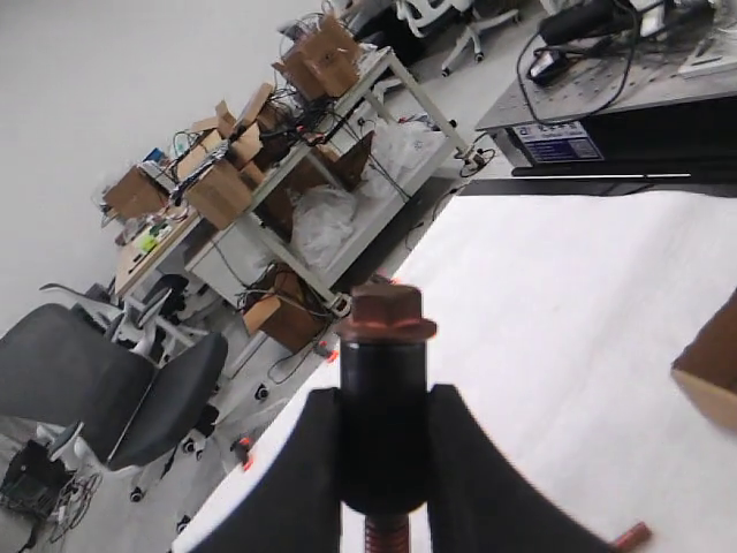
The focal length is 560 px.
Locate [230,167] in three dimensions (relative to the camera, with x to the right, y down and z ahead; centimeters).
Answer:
(-57.2, -33.1, 224.9)

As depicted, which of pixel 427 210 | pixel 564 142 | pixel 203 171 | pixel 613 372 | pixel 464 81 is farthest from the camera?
pixel 464 81

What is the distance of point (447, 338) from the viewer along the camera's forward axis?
1.977 ft

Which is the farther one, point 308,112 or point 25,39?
point 25,39

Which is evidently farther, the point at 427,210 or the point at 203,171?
the point at 427,210

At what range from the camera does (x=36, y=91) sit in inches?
128.25

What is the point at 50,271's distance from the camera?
3.454 metres

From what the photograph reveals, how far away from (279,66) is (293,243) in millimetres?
819

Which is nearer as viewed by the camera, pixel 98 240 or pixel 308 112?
pixel 308 112

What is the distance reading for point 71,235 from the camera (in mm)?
3443

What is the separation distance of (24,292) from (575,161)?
3.593 m

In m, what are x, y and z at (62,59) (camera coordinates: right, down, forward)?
(-1.808, -1.110, 3.290)

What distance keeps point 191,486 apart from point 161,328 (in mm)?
836

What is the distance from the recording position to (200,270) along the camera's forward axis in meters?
2.854

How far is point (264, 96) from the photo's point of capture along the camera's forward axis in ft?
7.766

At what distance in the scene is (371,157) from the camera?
2684 millimetres

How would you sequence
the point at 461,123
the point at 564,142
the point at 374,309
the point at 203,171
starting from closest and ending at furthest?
1. the point at 374,309
2. the point at 564,142
3. the point at 203,171
4. the point at 461,123

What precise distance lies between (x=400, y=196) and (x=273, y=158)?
0.585 m

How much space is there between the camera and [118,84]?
11.195ft

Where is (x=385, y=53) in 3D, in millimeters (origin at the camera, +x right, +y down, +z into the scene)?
(47, -824, 2358)

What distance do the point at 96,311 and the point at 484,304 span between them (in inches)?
134.32

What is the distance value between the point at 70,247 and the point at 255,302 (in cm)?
155.5

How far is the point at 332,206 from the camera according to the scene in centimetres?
270.7
